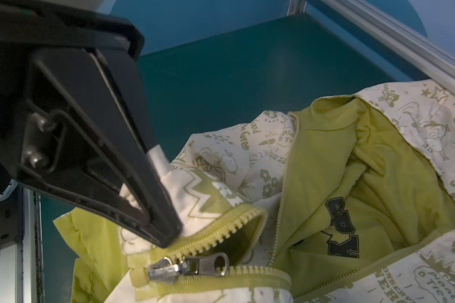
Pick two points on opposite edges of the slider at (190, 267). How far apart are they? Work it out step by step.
Physical size ≈ 3.8 cm
Edges: (146, 273), (229, 263)
Size in the image = √((229 − 146)² + (273 − 263)²) = 84 px
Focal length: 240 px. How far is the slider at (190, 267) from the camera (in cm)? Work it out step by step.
Depth = focal length × physical size / size in the image = 240 × 3.8 / 84 = 10.9 cm
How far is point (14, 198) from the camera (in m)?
0.366
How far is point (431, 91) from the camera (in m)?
0.421
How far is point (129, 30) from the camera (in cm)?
13.0
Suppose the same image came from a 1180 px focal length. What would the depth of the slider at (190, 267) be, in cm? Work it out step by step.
Depth = focal length × physical size / size in the image = 1180 × 3.8 / 84 = 53.4 cm
